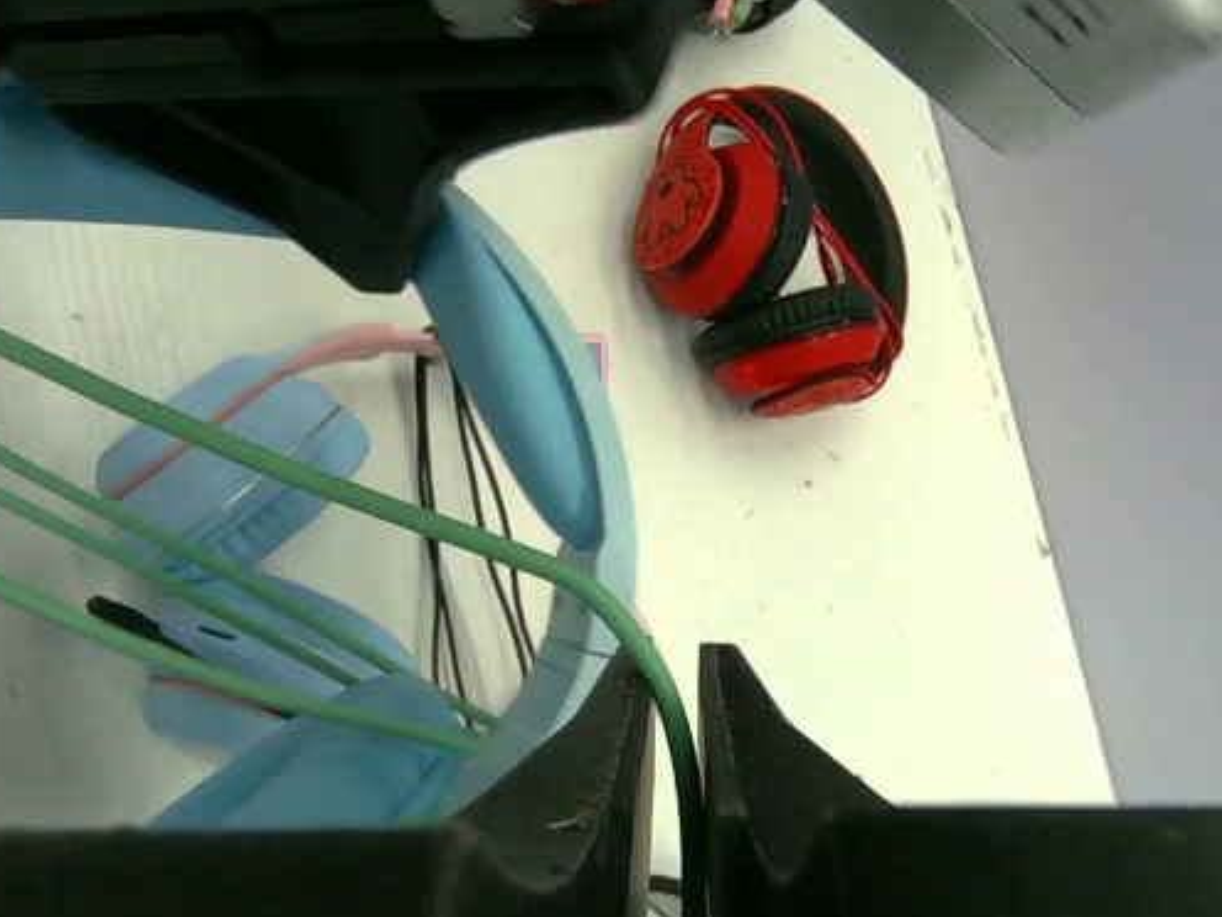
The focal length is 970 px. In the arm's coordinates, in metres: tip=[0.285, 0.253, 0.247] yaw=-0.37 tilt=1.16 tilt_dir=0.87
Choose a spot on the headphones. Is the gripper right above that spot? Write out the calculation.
Headphones: at (760, 173)
Spot straight below the gripper: (318, 687)
Offset right in the image ≈ 0.175 m
Offset up in the image ≈ 0.228 m
Image right, in the arm's axes = (cos(yaw), sin(yaw)) = (cos(-0.37), sin(-0.37)) = (0.932, -0.362)
Image up, in the arm's axes = (-sin(yaw), cos(yaw)) = (0.362, 0.932)
Move = offset right · image right + offset up · image up = 0.175 · (0.932, -0.362) + 0.228 · (0.362, 0.932) = (0.246, 0.149) m
Target = tip + move = (0.285, 0.253) + (0.246, 0.149) = (0.531, 0.402) m
Length of the move = √(0.246² + 0.149²) = 0.288 m
Lined up (within 0.02 m)? 0.288 ≥ 0.02, so no
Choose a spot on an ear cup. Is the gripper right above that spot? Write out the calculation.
Ear cup: at (208, 499)
Spot straight below the gripper: (318, 687)
Offset right in the image ≈ -0.035 m
Offset up in the image ≈ 0.055 m
Image right, in the arm's axes = (cos(yaw), sin(yaw)) = (cos(-0.37), sin(-0.37)) = (0.932, -0.362)
Image up, in the arm's axes = (-sin(yaw), cos(yaw)) = (0.362, 0.932)
Move = offset right · image right + offset up · image up = -0.035 · (0.932, -0.362) + 0.055 · (0.362, 0.932) = (-0.013, 0.064) m
Target = tip + move = (0.285, 0.253) + (-0.013, 0.064) = (0.272, 0.317) m
Length of the move = √((-0.013)² + 0.064²) = 0.065 m
Lined up (within 0.02 m)? 0.065 ≥ 0.02, so no
